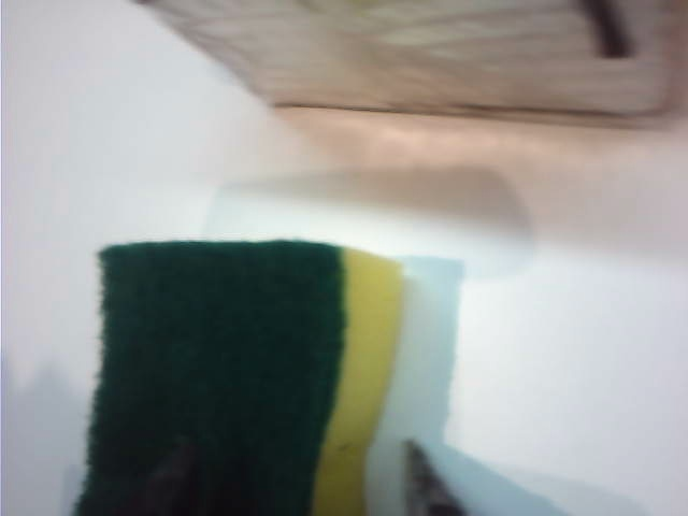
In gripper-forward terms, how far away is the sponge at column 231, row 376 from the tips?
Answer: 0.7cm
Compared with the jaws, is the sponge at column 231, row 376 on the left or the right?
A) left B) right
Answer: A
